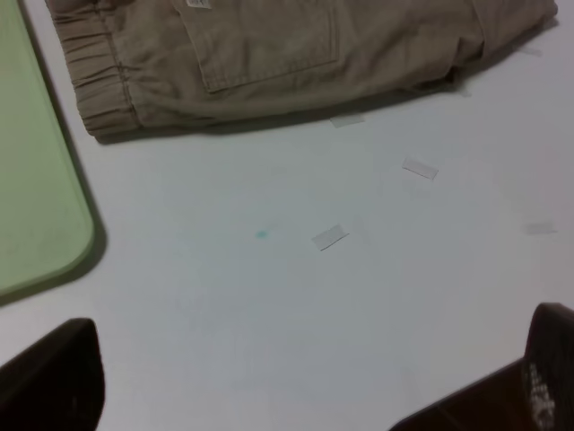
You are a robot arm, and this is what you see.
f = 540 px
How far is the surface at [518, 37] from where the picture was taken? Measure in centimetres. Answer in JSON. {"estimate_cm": 59.2}
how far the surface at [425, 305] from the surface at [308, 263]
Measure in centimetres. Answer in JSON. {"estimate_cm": 9.1}
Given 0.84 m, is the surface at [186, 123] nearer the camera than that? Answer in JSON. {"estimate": true}
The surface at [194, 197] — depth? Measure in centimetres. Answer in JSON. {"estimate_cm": 44.1}
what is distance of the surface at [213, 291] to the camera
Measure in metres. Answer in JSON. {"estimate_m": 0.396}
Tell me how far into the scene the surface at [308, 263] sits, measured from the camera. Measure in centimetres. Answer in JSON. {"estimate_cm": 41.5}
